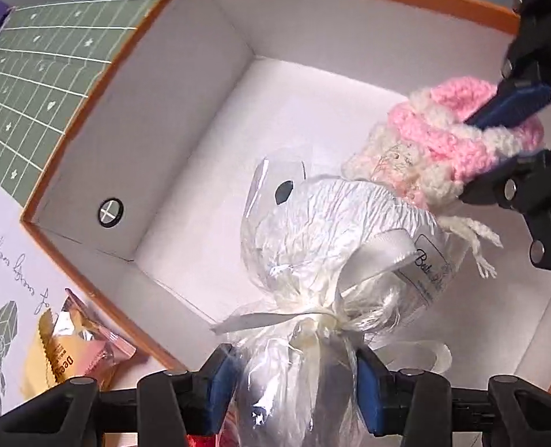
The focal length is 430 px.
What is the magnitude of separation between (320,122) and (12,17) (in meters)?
0.789

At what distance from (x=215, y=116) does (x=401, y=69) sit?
0.506 ft

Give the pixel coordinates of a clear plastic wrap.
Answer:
(324, 236)

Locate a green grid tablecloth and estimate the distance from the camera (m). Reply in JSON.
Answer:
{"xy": [25, 80], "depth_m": 0.542}

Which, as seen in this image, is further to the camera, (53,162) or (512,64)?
(53,162)

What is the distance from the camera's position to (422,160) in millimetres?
165

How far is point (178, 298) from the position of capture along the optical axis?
0.305 m

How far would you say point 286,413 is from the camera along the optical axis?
113mm

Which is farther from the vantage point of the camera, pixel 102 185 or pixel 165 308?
pixel 102 185

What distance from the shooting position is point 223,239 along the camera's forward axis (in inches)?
12.06

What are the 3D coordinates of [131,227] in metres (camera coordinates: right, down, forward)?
(-0.110, 0.002, 0.319)

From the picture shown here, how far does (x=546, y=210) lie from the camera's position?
0.383ft

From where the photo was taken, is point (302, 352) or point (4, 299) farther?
point (4, 299)

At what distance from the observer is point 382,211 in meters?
0.128

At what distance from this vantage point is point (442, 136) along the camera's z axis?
0.539 ft

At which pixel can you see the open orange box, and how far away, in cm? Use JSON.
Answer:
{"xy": [151, 79], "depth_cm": 27.7}

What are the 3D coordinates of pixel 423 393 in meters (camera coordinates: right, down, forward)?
(0.032, 0.037, 0.086)

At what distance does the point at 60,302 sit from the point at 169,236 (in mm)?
137

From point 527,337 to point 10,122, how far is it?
0.645 m

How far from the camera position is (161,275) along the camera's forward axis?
31.8cm
